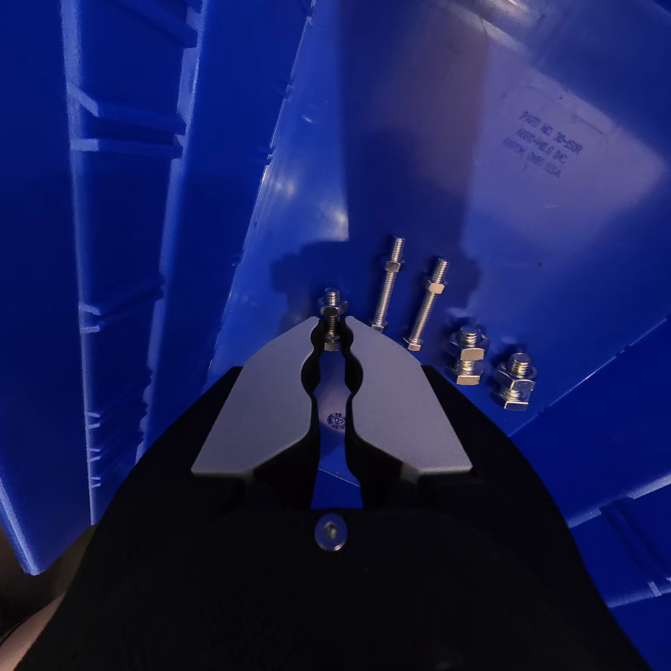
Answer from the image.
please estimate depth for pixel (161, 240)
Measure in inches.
Close to 3.4 inches.
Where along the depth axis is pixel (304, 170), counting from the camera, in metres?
About 0.116 metres.
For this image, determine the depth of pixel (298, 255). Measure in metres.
It's roughly 0.135 metres from the lens.
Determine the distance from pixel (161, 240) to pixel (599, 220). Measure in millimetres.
About 157 millimetres.
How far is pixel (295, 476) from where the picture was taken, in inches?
Somewhere near 2.9 inches.
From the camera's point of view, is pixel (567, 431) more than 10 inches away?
Nope
